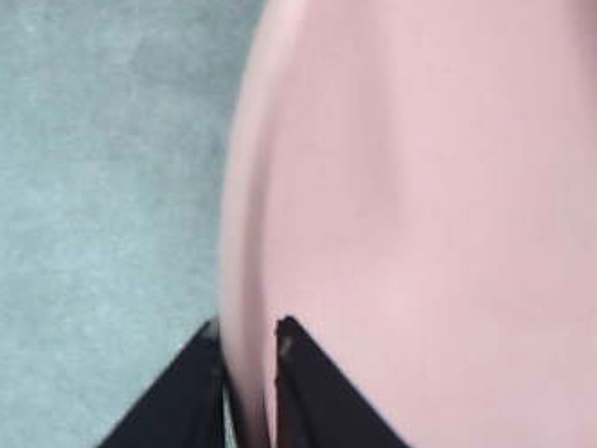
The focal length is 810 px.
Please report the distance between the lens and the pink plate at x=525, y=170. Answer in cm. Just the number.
19.3
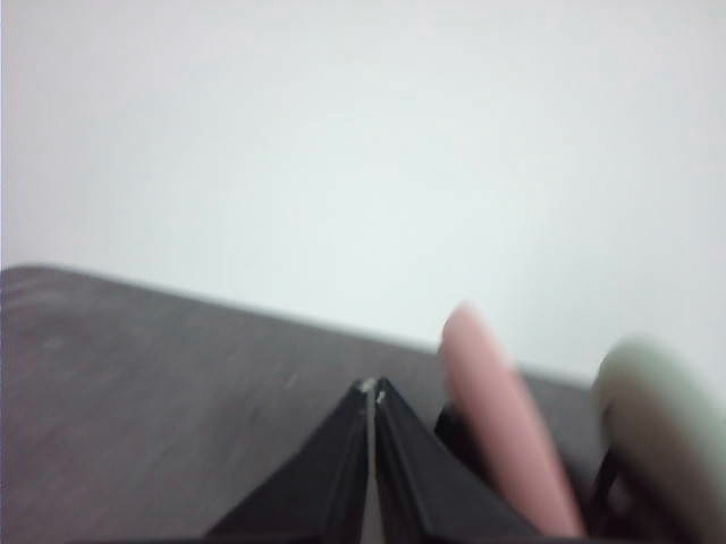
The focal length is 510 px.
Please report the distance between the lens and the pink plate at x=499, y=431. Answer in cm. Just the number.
29.2
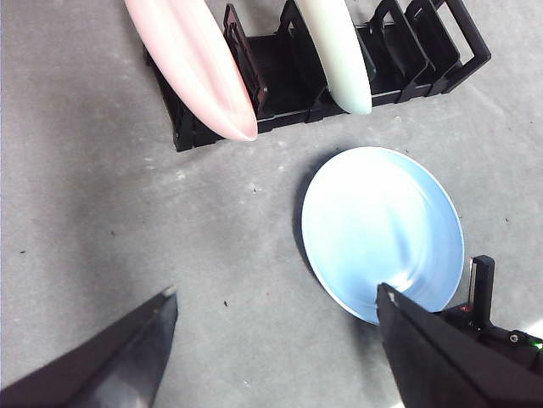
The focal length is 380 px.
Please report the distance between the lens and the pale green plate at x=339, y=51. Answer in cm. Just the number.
33.0
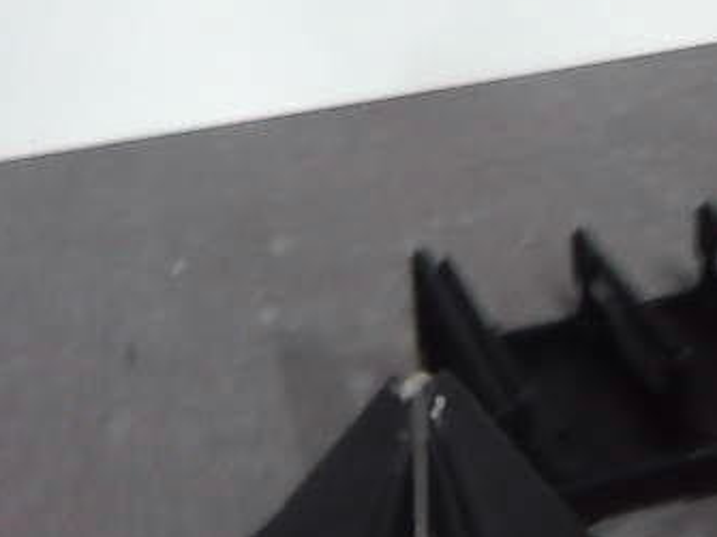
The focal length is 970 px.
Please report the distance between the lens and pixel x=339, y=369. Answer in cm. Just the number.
51.5
